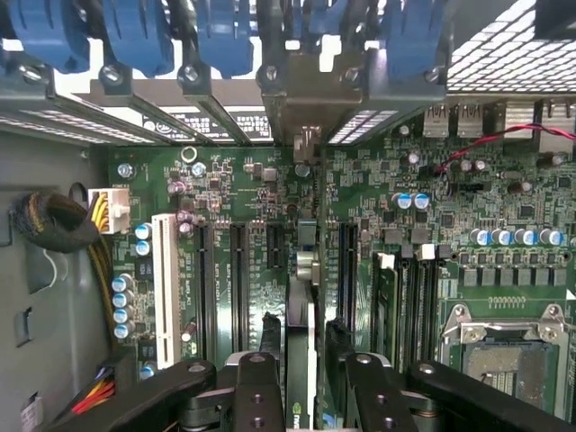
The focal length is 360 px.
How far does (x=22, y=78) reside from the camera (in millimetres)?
88

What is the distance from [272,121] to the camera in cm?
12.9

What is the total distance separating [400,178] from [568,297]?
12.3 centimetres

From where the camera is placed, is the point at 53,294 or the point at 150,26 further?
the point at 53,294

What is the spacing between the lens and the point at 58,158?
168mm

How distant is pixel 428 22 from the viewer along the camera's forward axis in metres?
0.07

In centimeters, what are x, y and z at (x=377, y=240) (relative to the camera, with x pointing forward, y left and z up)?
(20.3, -5.2, -1.2)

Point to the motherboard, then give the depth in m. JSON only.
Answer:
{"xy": [253, 181], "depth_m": 0.200}

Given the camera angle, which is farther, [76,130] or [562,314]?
[562,314]

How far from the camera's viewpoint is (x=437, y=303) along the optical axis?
20.7cm

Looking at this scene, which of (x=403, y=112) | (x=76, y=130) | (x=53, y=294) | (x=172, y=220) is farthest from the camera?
(x=172, y=220)

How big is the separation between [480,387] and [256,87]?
0.322ft

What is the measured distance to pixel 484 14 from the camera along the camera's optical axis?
8.5 cm

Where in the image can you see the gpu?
[304, 270]

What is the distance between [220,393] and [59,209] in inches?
4.54

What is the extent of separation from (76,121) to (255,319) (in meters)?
0.14

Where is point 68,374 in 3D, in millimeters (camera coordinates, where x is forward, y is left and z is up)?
(175, 109, -78)

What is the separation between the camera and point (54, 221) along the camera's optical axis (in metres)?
0.15

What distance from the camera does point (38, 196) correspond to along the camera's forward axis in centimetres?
14.6

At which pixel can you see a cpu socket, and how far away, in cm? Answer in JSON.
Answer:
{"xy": [508, 360], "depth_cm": 20.8}
